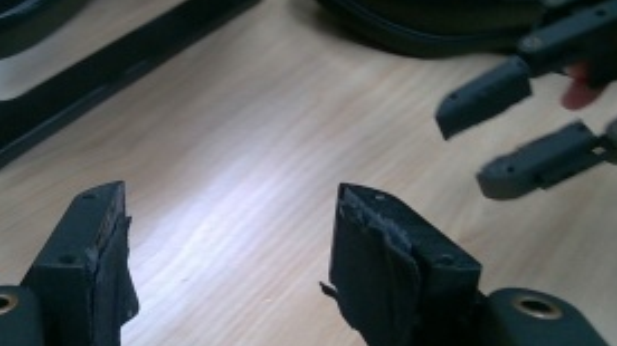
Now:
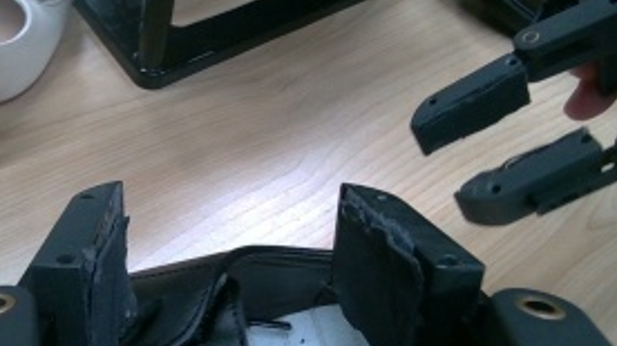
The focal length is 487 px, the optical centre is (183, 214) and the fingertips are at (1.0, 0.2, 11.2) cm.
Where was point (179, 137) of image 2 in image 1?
[17, 226]
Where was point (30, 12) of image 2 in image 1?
out of view
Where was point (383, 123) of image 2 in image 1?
[241, 167]
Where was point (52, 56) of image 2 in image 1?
out of view
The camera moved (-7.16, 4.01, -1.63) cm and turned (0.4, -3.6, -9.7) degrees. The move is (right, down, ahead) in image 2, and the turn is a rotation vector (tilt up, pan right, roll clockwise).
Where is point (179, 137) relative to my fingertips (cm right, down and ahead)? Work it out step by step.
Same point in image 1: (17, 226)
Lens distortion: small
With the camera's turn undone = (17, 226) rotated by (-0.4, 3.6, 9.7) degrees = (50, 204)
Disparity in x = 50 - 179 = -129 px
Pixels from centre = 50 - 183 = -133 px
Depth = (focal length * move right - pixels from centre * move ahead) / disparity = (487 * (-7.16) - (-133) * (-1.63)) / (-129) = (-3486.92 - 216.79) / (-129) = -3703.71 / (-129) = 28.7 cm
Right of the camera = (x - centre x) * depth / focal length = (179 - 183) * 28.7 / 487 = -0.2 cm
Down from the camera = (y - centre y) * depth / focal length = (137 - 214) * 28.7 / 487 = -4.5 cm
From the fingertips = (right, down, depth) - fingertips = (-0.2, -4.5, 28.7) - (1.0, 0.2, 11.2) = (-1.2, -4.7, 17.5) cm
Between the fingers? no
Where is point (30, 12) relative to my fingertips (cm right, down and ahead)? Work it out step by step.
Same point in image 1: out of view, so can't triangulate
Estimated depth ~ 25.4 cm
Right of the camera ~ -8.1 cm
Down from the camera ~ -10.7 cm
From the fingertips = (right, down, depth) - fingertips = (-8.1, -10.7, 25.4) - (1.0, 0.2, 11.2) = (-9.1, -10.9, 14.2) cm
Between the fingers? no
